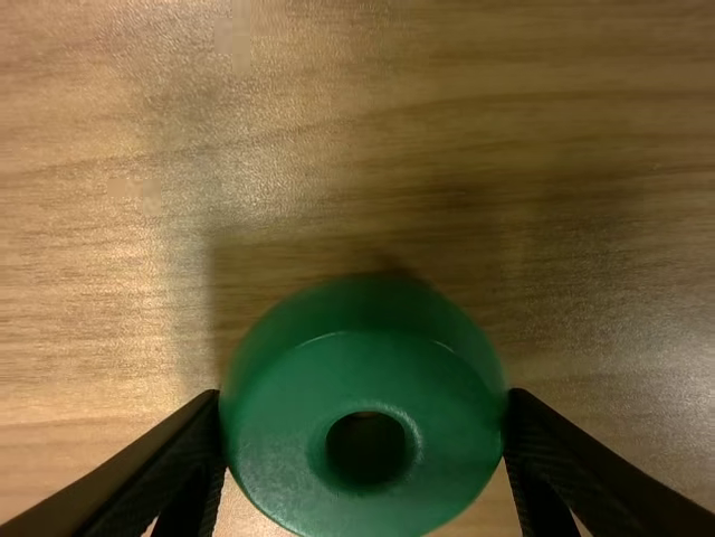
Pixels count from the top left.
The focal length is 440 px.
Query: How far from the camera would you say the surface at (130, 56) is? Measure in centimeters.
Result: 7.4 cm.
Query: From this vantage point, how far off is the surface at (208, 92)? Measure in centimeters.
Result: 7.6 cm.
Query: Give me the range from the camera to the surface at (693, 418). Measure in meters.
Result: 0.107 m.
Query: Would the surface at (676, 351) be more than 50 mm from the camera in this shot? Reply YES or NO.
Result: YES.
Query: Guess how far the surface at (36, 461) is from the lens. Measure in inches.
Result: 4.0 in.
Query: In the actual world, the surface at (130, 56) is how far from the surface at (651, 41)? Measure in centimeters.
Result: 9.1 cm.
